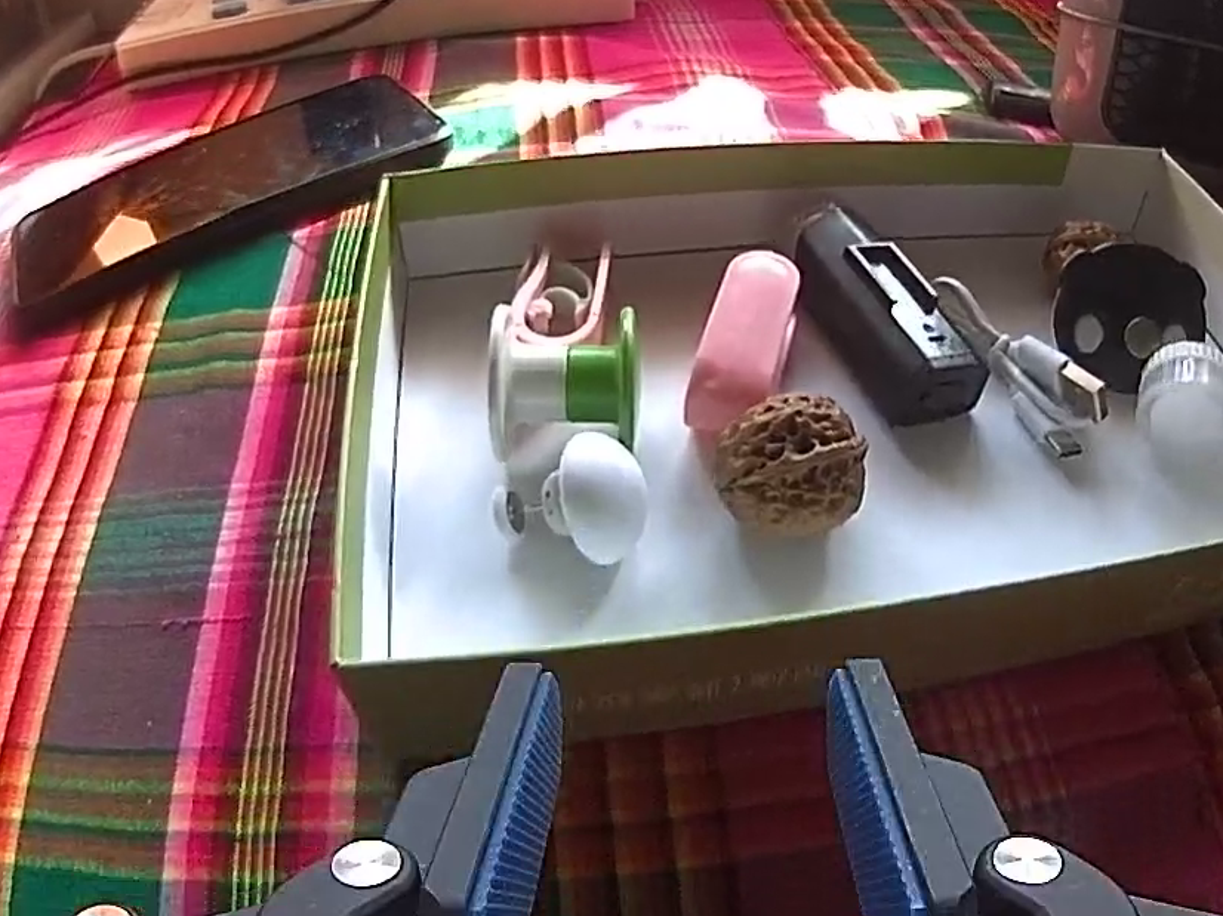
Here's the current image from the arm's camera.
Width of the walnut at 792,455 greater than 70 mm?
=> no
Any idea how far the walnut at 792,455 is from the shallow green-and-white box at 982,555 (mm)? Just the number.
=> 52
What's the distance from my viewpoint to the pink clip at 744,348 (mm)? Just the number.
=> 199
